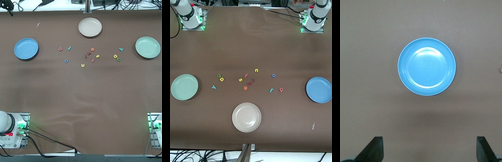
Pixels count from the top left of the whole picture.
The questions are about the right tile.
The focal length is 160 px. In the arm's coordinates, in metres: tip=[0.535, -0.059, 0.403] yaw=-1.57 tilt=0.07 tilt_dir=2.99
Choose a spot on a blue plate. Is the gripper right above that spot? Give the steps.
Blue plate: pixel (426, 66)
Spot straight below the gripper: (438, 79)
Gap right in the picture ≈ -0.040 m
Gap up in the picture ≈ 0.045 m
Picture right, in the arm's axes = (cos(yaw), sin(yaw)) = (cos(-1.57), sin(-1.57)) = (0.001, -1.000)
Picture up, in the arm's axes = (-sin(yaw), cos(yaw)) = (1.000, 0.001)
Move = gap right * picture right + gap up * picture up = -0.040 * (0.001, -1.000) + 0.045 * (1.000, 0.001) = (0.045, 0.040) m
Goal = tip + move = (0.535, -0.059) + (0.045, 0.040) = (0.580, -0.019) m
Length of the move = sqrt(0.045^2 + 0.040^2) = 0.060 m
Lined up (within 0.02 m)? 0.060 >= 0.02, so no
